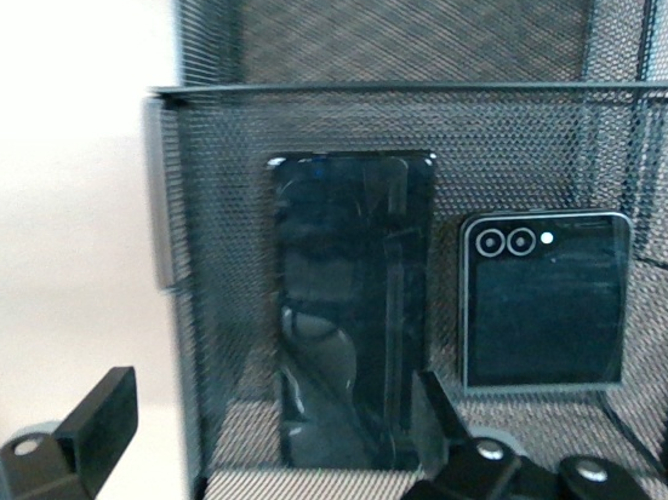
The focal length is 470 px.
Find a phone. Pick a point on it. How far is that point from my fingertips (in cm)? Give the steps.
Where the fingertips would meet: pixel (278, 381), depth ≈ 16.4 cm
Phone: pixel (542, 273), depth ≈ 20.4 cm
Ahead = object depth - fingertip depth = 20.4 - 16.4 = 4.0 cm
Right of the fingertips ≈ 11.3 cm
Down from the fingertips ≈ -3.3 cm
Straight-line distance = √(ahead² + right² + down²) = √(4.0² + 11.3² + (-3.3)²) = 12.4 cm
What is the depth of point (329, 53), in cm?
32.1
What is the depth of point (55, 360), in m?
0.375
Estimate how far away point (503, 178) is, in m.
0.330
